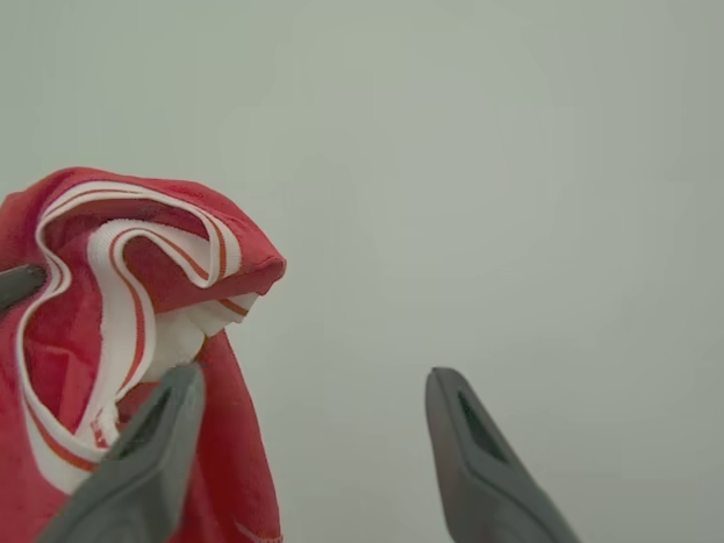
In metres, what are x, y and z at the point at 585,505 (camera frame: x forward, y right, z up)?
(0.573, 0.231, -0.242)

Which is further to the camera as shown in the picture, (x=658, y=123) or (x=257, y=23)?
(x=257, y=23)

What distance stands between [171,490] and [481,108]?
1.732 ft

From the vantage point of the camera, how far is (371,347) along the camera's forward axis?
2.060ft

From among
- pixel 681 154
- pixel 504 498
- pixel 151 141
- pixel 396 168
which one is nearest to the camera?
pixel 504 498

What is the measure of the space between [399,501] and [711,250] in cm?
41.1

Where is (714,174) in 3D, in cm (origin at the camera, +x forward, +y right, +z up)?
(50.1, 29.3, 7.9)

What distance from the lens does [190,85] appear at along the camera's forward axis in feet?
2.150

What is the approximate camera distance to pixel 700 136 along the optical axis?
0.501m

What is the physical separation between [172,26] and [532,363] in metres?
0.535

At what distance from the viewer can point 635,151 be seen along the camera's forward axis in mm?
519

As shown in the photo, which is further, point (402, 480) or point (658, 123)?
point (402, 480)

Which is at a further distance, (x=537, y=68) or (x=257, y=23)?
(x=257, y=23)

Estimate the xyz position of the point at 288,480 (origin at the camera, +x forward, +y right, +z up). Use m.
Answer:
(0.692, -0.096, -0.268)

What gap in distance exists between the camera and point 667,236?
518 mm

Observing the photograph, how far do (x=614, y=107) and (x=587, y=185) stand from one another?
67 mm

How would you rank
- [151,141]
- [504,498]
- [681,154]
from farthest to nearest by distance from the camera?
1. [151,141]
2. [681,154]
3. [504,498]

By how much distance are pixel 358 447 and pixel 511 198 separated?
0.327 meters

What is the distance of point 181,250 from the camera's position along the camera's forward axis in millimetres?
215

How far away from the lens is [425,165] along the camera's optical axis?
0.581m

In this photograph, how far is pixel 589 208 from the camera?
0.537 metres

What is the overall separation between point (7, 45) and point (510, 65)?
63.4 centimetres

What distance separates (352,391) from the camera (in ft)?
2.111
